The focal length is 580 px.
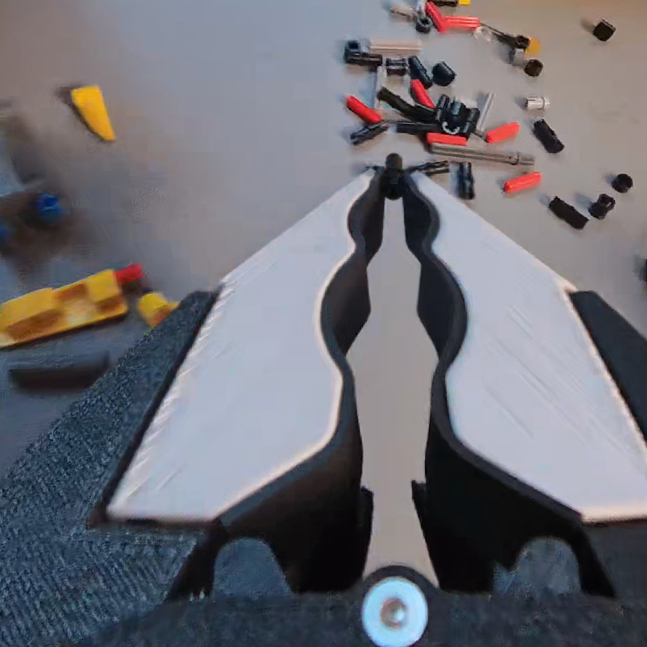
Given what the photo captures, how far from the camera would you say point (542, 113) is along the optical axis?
0.235m

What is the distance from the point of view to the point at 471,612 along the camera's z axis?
5.5cm

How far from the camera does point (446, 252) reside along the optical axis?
102 mm

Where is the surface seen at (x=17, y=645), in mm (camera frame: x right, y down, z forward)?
(-26, 28, 62)

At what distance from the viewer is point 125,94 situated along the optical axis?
0.223 m

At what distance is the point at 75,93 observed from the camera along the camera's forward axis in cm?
21.3

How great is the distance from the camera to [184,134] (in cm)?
21.8

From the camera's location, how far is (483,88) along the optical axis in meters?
0.238

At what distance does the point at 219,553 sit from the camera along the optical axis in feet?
0.222

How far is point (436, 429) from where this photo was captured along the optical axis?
76 millimetres

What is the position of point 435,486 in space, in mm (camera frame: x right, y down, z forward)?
(16, 21, 82)

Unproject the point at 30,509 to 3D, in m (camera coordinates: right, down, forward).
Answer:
(-0.031, 0.019, 0.072)
